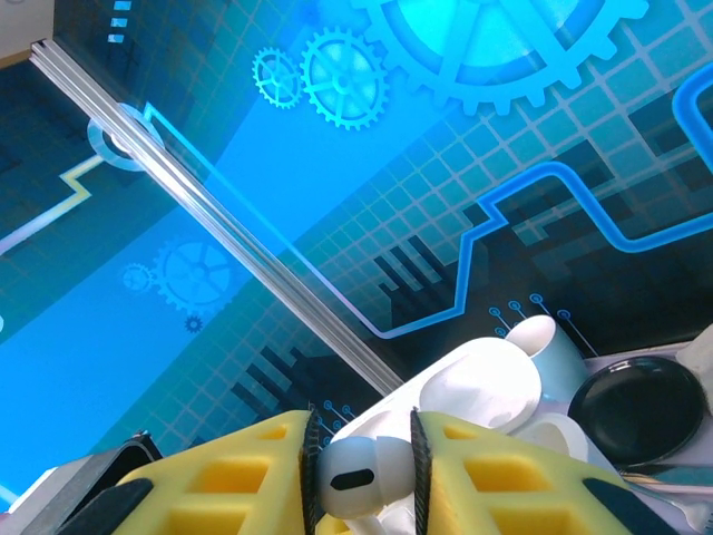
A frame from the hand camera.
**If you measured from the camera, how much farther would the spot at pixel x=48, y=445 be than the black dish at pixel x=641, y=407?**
10.5cm.

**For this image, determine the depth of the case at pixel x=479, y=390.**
10.1cm.

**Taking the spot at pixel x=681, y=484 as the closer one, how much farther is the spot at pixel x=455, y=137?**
10.6cm.

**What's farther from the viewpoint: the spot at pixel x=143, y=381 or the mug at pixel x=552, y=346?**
The spot at pixel x=143, y=381.

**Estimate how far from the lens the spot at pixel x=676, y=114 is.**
39.7cm.

